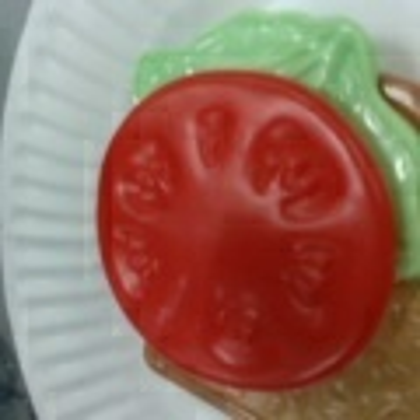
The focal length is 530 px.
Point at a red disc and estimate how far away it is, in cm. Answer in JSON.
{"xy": [246, 232], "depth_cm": 10.5}
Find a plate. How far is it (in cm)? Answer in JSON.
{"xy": [71, 89], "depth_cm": 13.9}
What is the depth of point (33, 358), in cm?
15.7
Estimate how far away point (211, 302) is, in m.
0.109
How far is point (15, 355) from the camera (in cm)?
19.2
